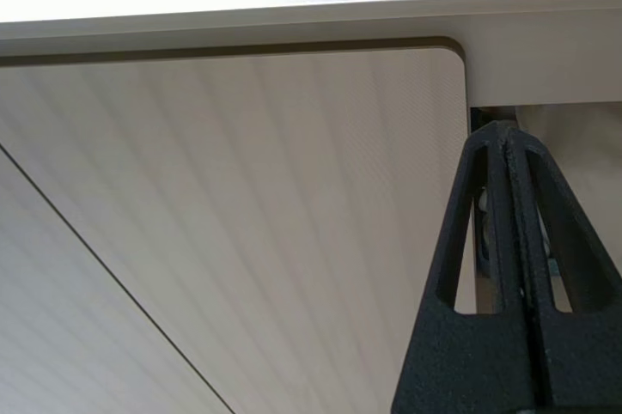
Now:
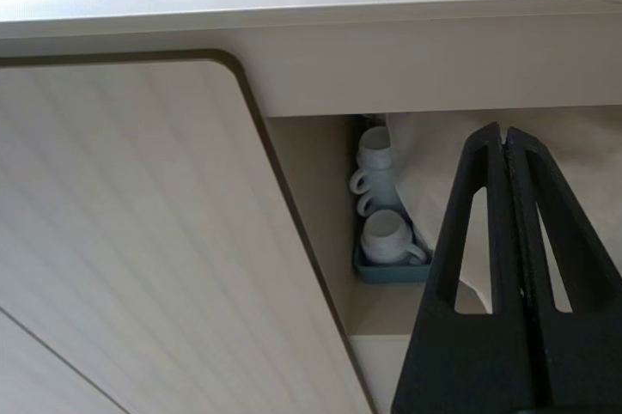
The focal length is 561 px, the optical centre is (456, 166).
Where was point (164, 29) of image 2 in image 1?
[403, 15]
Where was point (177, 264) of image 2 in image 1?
[337, 258]
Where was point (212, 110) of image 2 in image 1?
[429, 98]
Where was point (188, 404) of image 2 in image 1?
[296, 401]
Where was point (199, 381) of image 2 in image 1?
[316, 378]
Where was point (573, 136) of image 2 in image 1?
out of view
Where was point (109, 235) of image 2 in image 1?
[277, 229]
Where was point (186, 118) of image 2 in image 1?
[400, 107]
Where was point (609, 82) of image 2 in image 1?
out of view
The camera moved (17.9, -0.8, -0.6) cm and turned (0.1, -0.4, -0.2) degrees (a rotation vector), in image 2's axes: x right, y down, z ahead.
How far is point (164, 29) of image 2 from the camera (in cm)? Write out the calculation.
Same point in image 1: (403, 15)
Lens distortion: small
With the camera's turn undone = (403, 15) rotated by (-0.1, 0.4, 0.2) degrees = (407, 16)
Shift in x = 407 − 164 = 243 px
Pixels from centre = 407 − 456 = -49 px
Depth = (focal length × move right − pixels from centre × move ahead) ÷ shift = (561 × 17.9 − (-49) × (-0.6)) ÷ 243 = (10041.9 − 29.4) ÷ 243 = 10012.5 ÷ 243 = 41.2 cm
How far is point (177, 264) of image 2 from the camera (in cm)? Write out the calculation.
Same point in image 1: (337, 258)
Lens distortion: small
With the camera's turn undone = (337, 258) rotated by (-0.1, 0.4, 0.2) degrees = (341, 258)
Shift in x = 341 − 177 = 164 px
Pixels from centre = 341 − 456 = -115 px
Depth = (focal length × move right − pixels from centre × move ahead) ÷ shift = (561 × 17.9 − (-115) × (-0.6)) ÷ 164 = (10041.9 − 69) ÷ 164 = 9972.9 ÷ 164 = 60.8 cm
